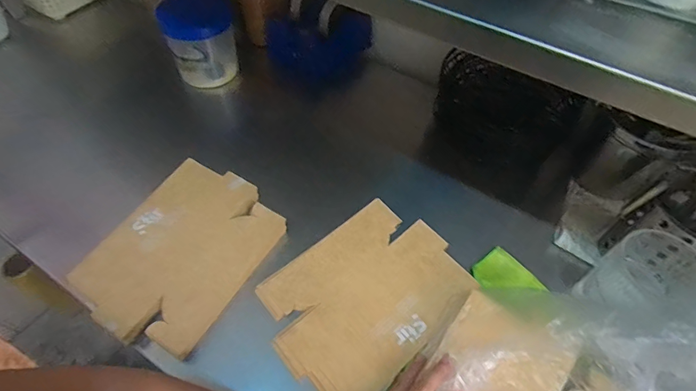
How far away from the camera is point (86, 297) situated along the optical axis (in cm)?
46.6

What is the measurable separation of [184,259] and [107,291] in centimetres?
9.2

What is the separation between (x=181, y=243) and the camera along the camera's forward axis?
0.50 m

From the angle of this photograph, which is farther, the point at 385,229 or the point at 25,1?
the point at 25,1

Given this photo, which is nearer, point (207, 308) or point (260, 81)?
point (207, 308)

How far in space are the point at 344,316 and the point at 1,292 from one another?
1.17 m

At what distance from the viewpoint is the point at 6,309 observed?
45.28 inches

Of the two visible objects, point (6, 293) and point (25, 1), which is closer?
point (25, 1)

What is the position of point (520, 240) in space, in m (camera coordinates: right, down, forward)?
(0.308, 0.080, 0.737)

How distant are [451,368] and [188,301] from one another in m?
0.30

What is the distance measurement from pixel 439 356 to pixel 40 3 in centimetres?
96.9

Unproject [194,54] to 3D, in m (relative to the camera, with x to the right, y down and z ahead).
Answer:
(-0.252, -0.232, 0.646)

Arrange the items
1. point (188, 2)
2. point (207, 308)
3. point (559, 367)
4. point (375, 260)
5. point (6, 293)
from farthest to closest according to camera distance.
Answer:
point (6, 293)
point (188, 2)
point (375, 260)
point (207, 308)
point (559, 367)

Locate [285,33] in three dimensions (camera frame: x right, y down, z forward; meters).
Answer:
(-0.116, -0.299, 0.732)

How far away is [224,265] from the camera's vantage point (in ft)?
1.62

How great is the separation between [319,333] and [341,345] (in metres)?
0.03

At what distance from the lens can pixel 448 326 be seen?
1.490 ft

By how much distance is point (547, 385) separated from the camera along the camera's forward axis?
41.3cm

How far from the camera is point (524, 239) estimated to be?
0.73 meters

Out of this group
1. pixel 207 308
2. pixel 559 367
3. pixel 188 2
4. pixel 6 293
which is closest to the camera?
pixel 559 367

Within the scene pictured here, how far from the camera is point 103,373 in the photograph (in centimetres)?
33.9

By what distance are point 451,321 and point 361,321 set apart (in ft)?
0.34

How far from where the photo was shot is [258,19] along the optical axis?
0.71 metres
